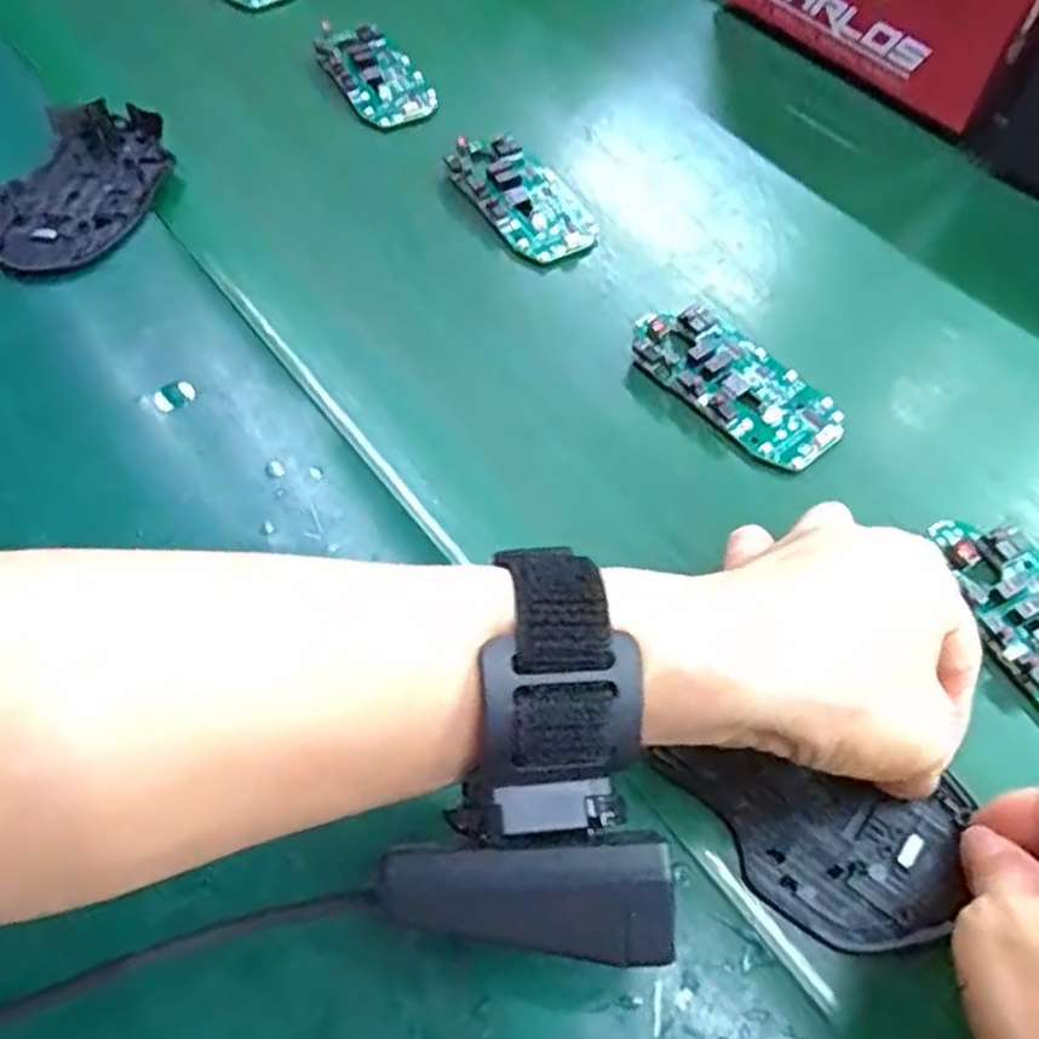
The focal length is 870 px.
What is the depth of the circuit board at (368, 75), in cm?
48.2
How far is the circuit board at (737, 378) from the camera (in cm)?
36.4
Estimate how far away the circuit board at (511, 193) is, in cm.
42.8
